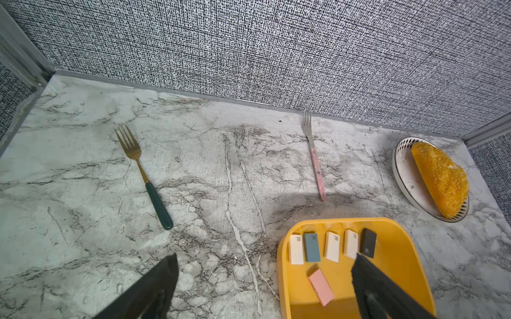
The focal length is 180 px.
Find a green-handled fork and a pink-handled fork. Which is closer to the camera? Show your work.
Green-handled fork: pixel (128, 141), depth ≈ 32.0 cm
Pink-handled fork: pixel (306, 122), depth ≈ 43.6 cm
Compare the depths: 32.0 < 43.6
Closer to the camera: green-handled fork
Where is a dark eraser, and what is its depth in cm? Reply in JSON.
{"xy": [368, 243], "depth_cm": 34.2}
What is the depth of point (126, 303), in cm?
6.1
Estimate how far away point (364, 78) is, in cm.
41.7
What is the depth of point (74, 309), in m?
0.23
